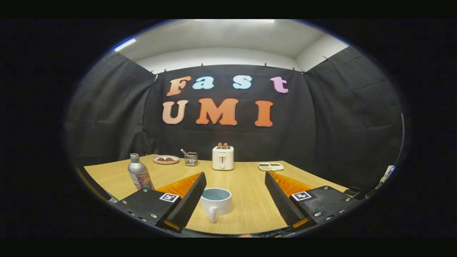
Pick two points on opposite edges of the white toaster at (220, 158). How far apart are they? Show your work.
Actual span ~ 12.0 cm
Opposite edges: (212, 158), (233, 158)
Span in the image = 233 - 212 = 21 px
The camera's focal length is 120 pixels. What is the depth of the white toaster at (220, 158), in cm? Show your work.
Depth = focal length * actual span / span in the image = 120 * 12.0 / 21 = 68.6 cm
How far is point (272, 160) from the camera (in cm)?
90.4
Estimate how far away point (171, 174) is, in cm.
51.4
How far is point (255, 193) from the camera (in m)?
0.358
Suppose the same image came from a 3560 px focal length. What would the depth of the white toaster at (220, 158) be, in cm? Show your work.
Depth = focal length * actual span / span in the image = 3560 * 12.0 / 21 = 2034.3 cm
